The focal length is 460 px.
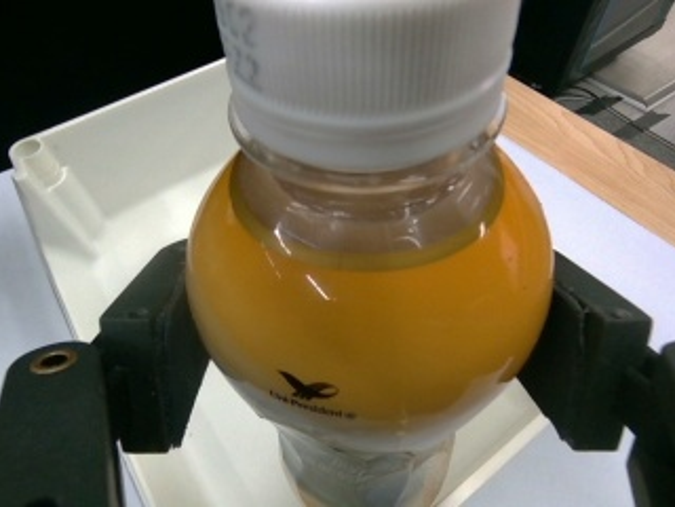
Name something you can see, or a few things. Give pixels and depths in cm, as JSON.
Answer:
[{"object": "bottle", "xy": [372, 307], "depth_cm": 6.2}]

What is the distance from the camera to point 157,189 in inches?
13.49

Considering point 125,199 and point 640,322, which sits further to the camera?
point 125,199

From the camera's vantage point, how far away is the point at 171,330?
7.4 cm

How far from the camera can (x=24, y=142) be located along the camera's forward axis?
0.892ft

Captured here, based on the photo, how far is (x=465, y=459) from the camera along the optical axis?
230mm

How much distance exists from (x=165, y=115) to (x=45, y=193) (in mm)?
92

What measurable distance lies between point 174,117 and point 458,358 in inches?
11.97

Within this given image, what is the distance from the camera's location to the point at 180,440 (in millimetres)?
79

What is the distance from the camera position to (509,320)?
68 mm

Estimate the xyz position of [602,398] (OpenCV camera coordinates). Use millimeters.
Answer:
(43, 24, 76)

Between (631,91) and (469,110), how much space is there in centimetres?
185.7

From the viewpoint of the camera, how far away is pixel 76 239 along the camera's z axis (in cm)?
30.2

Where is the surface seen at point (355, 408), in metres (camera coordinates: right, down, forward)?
(0.003, 0.023, 0.067)

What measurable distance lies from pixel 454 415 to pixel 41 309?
31.2 centimetres

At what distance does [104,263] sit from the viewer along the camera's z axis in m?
0.313

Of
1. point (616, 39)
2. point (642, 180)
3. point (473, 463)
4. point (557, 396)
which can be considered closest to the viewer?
point (557, 396)

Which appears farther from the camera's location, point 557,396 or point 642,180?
point 642,180
